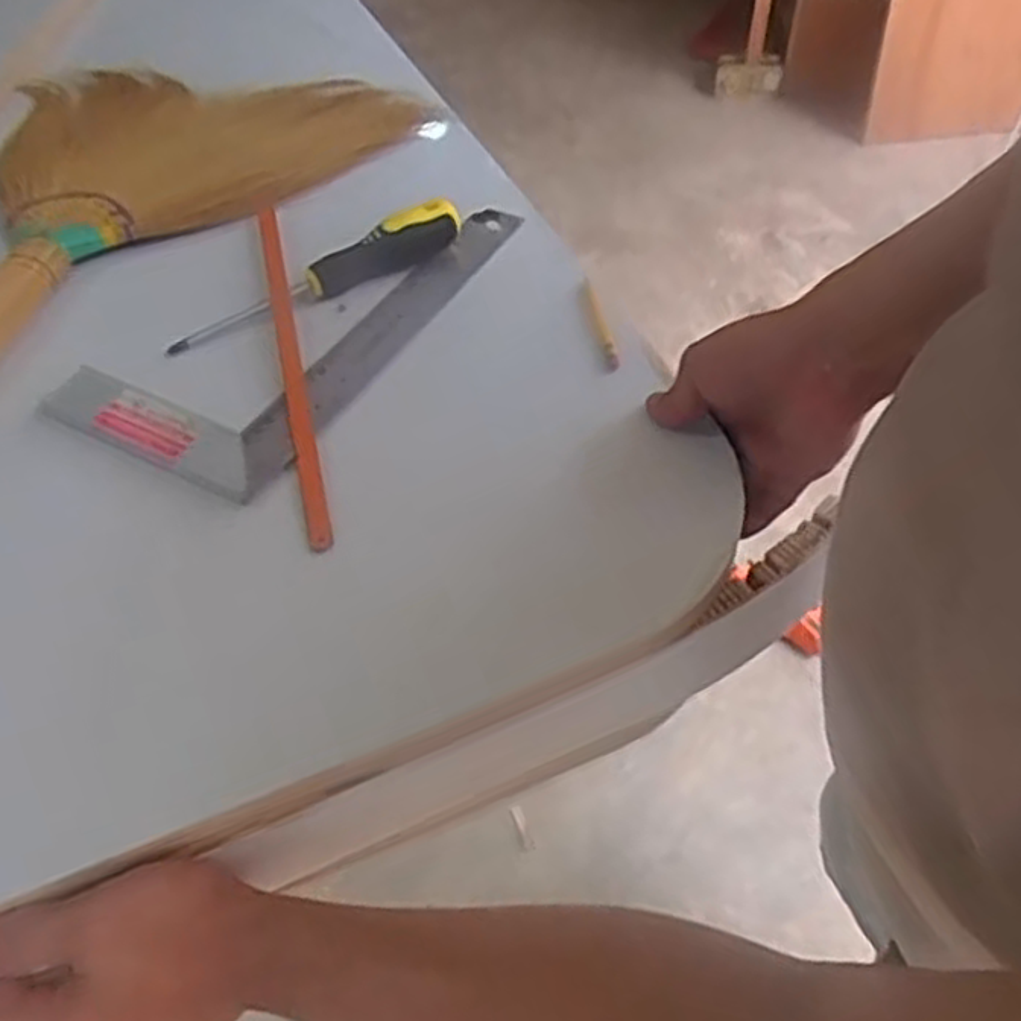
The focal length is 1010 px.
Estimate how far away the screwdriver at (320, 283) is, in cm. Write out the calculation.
Edge pixels: (170, 357), (450, 201)
Actual size parallel to the image plane ~ 20.4 cm
Apparent size = sqrt((450 - 170)**2 + (357 - 201)**2) = 321 px
Distance = focal length * actual size / apparent size = 1010 * 20.4 / 321 = 64.2 cm
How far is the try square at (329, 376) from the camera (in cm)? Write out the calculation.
Edge pixels: (40, 408), (521, 216)
Actual size parallel to the image plane ~ 32.9 cm
Apparent size = sqrt((521 - 40)**2 + (408 - 216)**2) = 518 px
Distance = focal length * actual size / apparent size = 1010 * 32.9 / 518 = 64.1 cm
